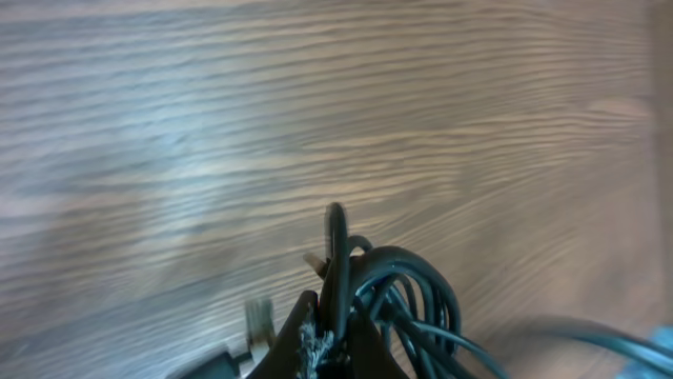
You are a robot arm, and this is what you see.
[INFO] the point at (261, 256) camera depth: 9.4 inches.
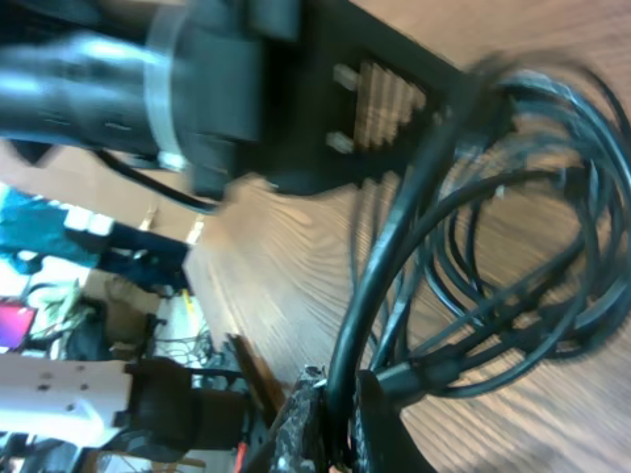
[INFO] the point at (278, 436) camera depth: 2.6 inches.
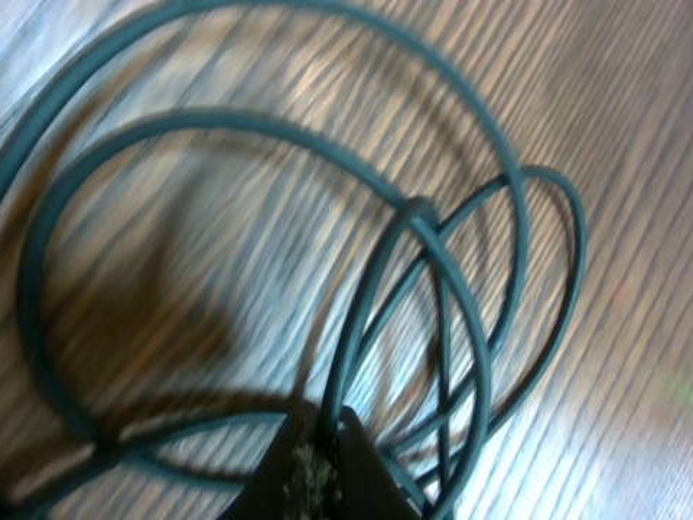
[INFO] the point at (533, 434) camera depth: 6.4 inches.
